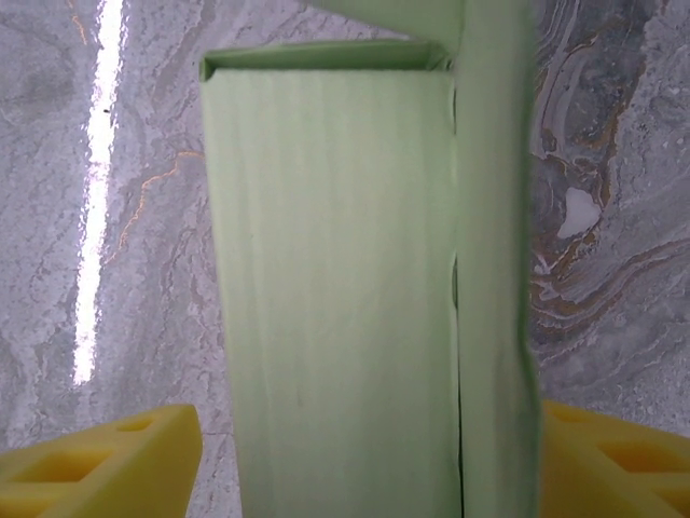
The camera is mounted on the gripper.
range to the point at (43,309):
16.0 cm.
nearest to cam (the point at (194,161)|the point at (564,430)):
The point at (564,430).
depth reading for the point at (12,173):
15.2 cm.
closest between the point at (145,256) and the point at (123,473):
The point at (123,473).
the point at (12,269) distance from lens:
15.7 cm.
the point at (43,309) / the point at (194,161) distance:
8.1 cm.
